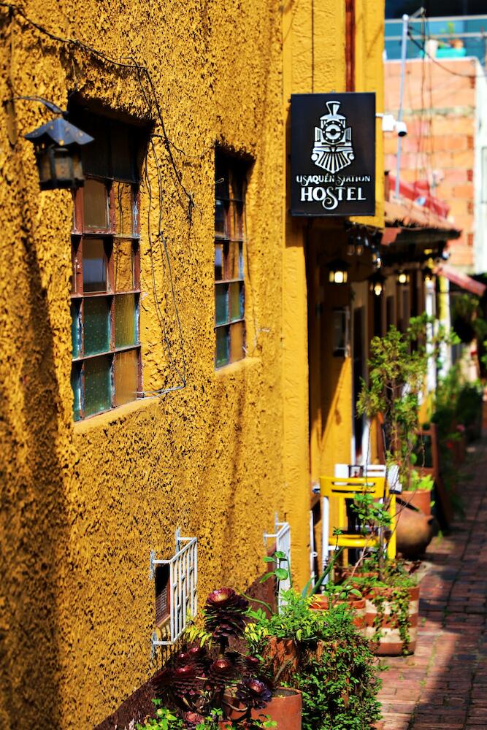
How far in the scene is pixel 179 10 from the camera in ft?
20.6

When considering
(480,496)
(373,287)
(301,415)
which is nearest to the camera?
(301,415)

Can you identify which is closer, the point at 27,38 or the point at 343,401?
the point at 27,38

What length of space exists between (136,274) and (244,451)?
2297 mm

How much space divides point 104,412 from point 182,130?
1819mm

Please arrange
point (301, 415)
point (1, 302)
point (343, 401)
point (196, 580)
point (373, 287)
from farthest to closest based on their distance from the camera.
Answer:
1. point (373, 287)
2. point (343, 401)
3. point (301, 415)
4. point (196, 580)
5. point (1, 302)

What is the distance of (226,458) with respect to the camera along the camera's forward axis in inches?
290

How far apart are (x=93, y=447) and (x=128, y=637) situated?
1.01 meters

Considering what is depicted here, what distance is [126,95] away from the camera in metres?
5.40

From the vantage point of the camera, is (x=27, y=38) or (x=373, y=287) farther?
(x=373, y=287)

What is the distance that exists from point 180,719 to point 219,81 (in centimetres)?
372

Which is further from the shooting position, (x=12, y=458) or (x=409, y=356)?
(x=409, y=356)

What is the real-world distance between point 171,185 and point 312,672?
2.84 meters

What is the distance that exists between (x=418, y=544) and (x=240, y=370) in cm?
523

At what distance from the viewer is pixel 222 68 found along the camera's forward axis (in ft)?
23.9

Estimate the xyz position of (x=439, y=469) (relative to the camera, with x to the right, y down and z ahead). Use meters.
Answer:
(2.38, 1.26, 14.57)

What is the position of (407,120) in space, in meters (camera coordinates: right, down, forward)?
(3.45, -5.13, 25.28)

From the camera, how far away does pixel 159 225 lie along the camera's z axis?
5977 millimetres

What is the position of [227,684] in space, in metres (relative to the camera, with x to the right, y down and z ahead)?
(-0.07, 1.49, 5.61)

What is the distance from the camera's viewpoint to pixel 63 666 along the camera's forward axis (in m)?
4.55

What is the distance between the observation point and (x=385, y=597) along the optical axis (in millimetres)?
9125

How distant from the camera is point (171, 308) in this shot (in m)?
6.21

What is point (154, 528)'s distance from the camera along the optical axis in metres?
5.84
